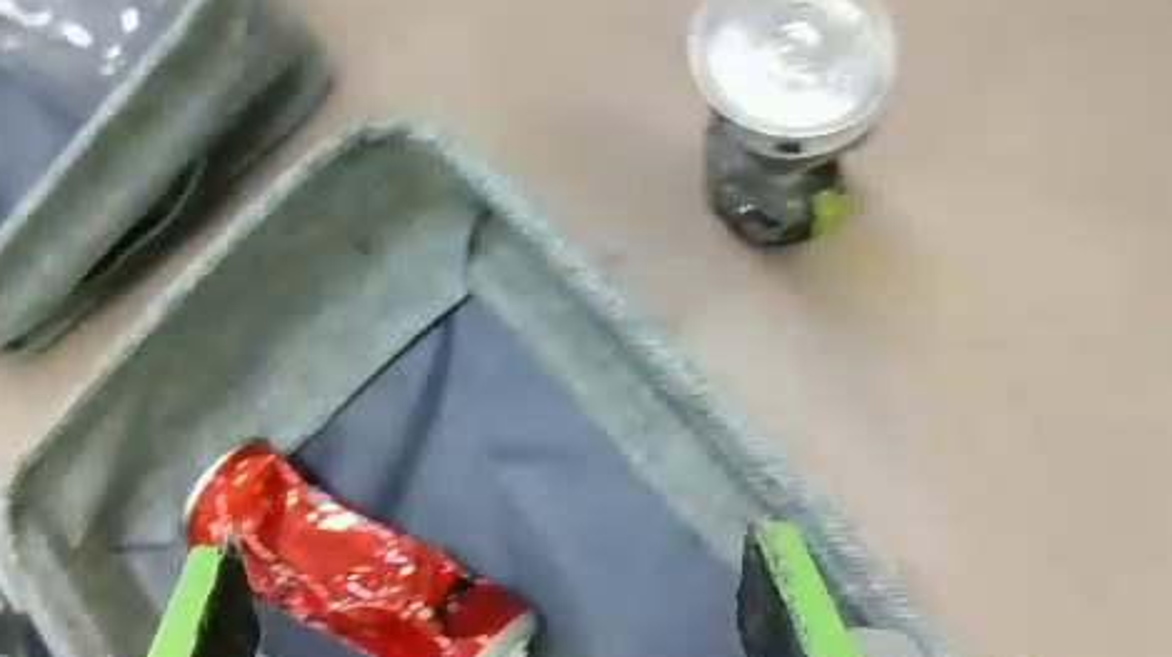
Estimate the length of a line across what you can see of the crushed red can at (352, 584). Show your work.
Real size ~ 4.4 cm
Edge pixels: (324, 632), (389, 525)
Apparent size = sqrt((389 - 324)**2 + (632 - 525)**2) = 125 px
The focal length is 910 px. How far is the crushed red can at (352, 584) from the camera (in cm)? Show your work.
Depth = focal length * real size / apparent size = 910 * 4.4 / 125 = 32.0 cm
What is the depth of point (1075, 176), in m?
0.311
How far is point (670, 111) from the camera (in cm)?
36.3
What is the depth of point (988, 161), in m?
0.323
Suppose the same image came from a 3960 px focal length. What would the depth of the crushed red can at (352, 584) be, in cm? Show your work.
Depth = focal length * real size / apparent size = 3960 * 4.4 / 125 = 139.4 cm
